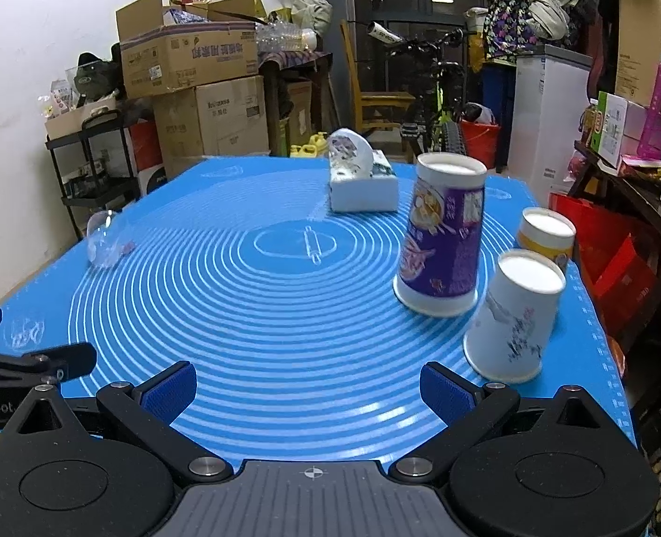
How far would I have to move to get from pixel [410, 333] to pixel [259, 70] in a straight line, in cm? around 132.1 cm
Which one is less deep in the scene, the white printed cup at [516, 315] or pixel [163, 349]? the white printed cup at [516, 315]
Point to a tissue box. [361, 179]
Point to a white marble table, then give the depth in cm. not in frame
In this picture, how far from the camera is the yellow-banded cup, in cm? around 24.3 cm
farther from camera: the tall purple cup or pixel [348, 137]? pixel [348, 137]
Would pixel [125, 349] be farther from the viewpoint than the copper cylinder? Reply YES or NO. not visible
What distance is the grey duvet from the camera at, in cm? no grey duvet visible
